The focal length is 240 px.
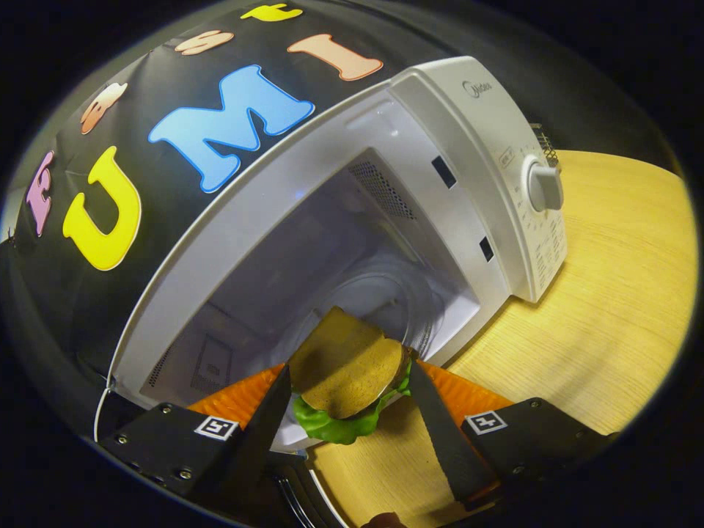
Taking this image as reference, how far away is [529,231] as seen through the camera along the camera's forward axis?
0.132m

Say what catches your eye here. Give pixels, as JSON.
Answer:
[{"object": "open white microwave", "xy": [460, 169]}, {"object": "sandwich", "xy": [346, 370]}, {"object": "glass turntable", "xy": [386, 298]}, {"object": "wooden table", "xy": [614, 293]}]

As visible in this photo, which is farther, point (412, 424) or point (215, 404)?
point (412, 424)

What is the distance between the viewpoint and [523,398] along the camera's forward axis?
12.0 centimetres

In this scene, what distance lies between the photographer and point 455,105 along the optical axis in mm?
85

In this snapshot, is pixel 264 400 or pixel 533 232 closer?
pixel 264 400

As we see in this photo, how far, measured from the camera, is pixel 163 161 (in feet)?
1.251

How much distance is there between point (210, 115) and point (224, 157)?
145 mm

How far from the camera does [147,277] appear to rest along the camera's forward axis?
43.1 cm

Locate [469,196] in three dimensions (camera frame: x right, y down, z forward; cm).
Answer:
(7.3, -4.9, 13.2)

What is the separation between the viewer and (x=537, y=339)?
6.05 inches

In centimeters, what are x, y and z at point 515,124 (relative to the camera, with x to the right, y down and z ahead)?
(9.0, -9.0, 8.6)

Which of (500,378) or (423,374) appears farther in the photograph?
(500,378)

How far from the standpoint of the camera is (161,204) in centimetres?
41.3

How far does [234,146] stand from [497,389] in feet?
2.094

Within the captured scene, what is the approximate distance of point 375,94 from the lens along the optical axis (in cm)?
8.4

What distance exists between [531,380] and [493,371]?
0.039 m

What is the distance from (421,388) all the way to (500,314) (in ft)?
0.458
